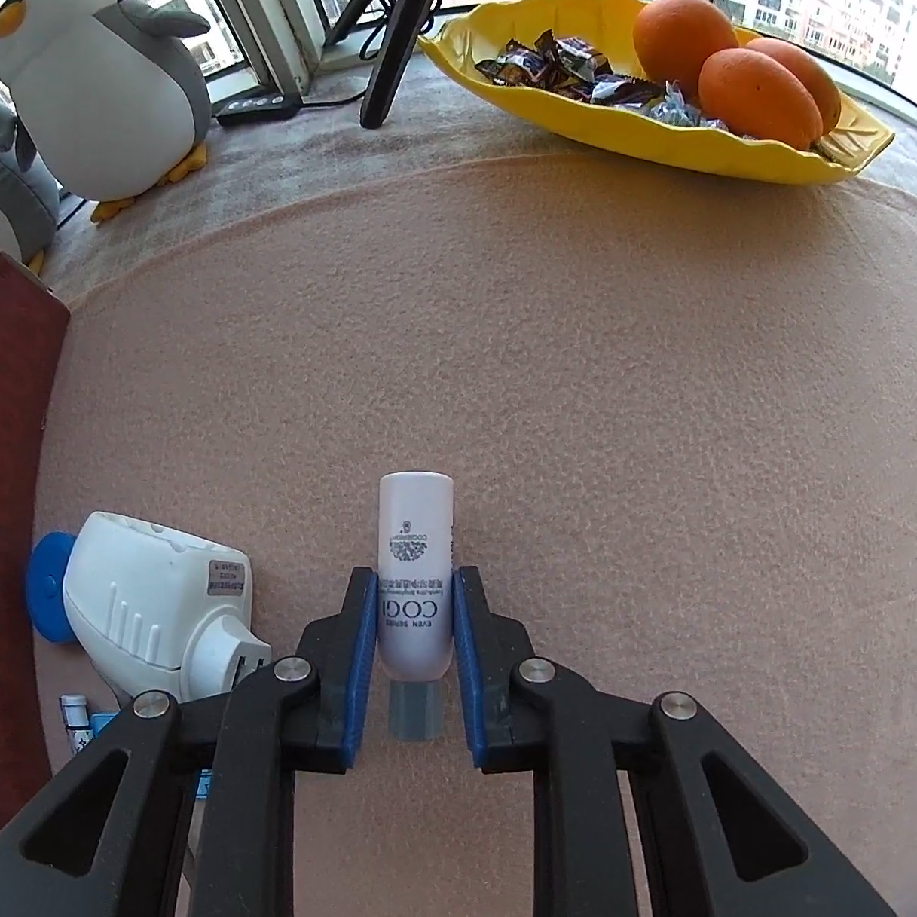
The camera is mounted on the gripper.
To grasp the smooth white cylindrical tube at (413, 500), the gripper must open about 1.8cm.
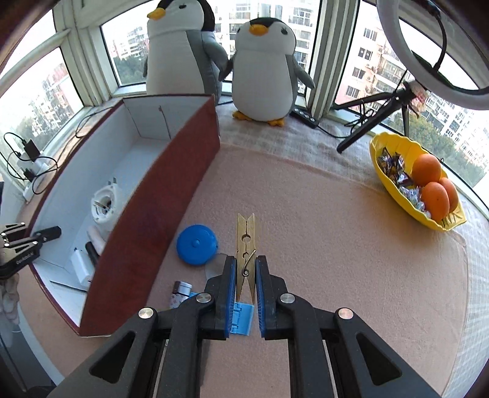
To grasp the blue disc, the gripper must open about 5.0cm.
